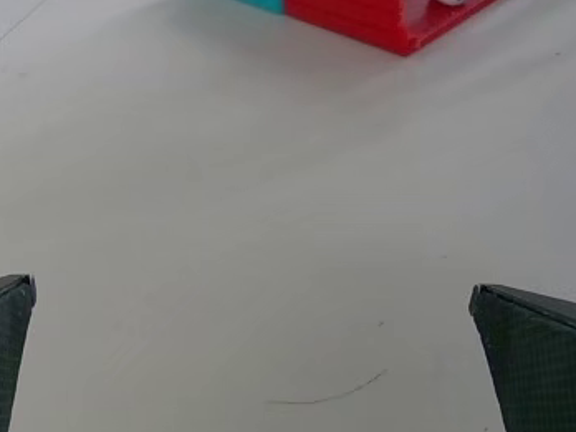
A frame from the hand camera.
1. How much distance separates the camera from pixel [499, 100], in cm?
Estimated at 26 centimetres.
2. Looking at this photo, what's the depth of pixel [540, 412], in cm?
About 8 centimetres.
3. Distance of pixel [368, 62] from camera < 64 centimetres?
Yes.
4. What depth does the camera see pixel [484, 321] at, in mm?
101 millimetres or so.
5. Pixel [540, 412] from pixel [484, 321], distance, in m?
Best guess: 0.02 metres.
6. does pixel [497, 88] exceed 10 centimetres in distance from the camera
Yes.
